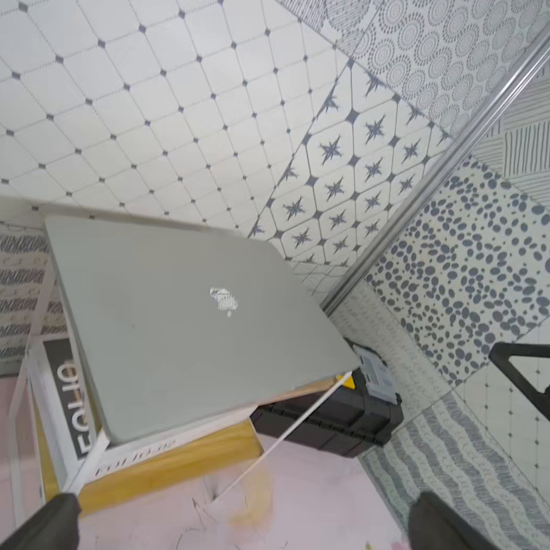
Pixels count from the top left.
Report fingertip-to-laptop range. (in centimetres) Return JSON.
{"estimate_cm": 22.2}
